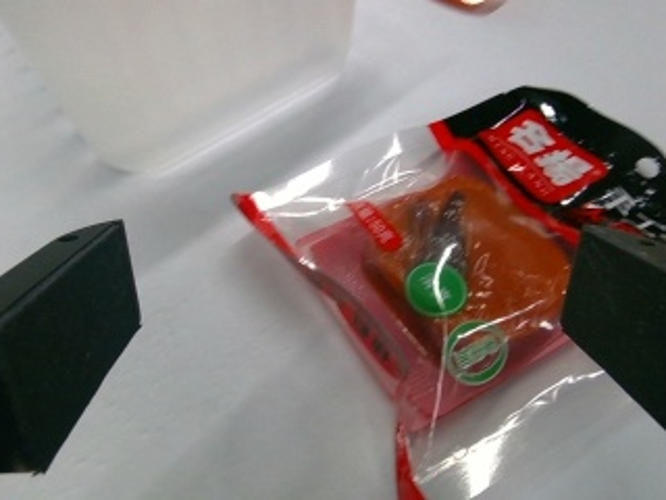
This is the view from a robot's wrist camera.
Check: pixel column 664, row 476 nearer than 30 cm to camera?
Yes
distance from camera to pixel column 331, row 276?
About 14.4 cm
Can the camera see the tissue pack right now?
No
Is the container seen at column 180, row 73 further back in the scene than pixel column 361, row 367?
Yes
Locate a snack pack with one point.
column 460, row 261
